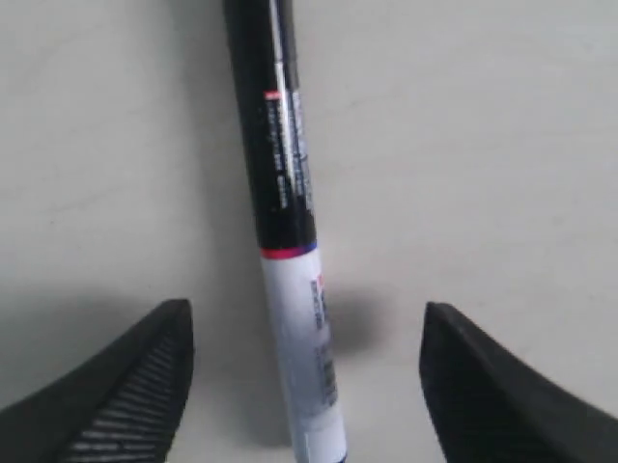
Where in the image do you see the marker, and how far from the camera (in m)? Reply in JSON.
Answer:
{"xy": [290, 241], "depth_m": 0.111}

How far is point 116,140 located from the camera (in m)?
0.122

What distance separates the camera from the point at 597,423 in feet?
0.228

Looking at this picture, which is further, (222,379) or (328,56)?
(222,379)

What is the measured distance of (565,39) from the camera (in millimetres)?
113

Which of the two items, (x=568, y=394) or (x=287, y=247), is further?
(x=287, y=247)

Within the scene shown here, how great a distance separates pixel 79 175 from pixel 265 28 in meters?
0.063

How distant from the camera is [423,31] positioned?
11.3 cm

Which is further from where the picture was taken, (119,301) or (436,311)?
(119,301)

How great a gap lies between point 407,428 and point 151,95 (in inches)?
4.74

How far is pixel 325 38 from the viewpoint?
0.113 m

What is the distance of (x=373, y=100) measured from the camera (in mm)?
118

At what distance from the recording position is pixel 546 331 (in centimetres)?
13.5

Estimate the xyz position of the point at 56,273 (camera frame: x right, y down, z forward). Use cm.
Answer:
(-7.0, 1.8, 13.4)

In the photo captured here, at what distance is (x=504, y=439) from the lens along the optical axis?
0.248 ft

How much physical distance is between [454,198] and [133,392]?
8.7 cm

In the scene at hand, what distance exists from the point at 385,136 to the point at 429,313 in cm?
4.5

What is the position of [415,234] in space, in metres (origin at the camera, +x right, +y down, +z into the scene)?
(0.029, 0.007, 0.128)
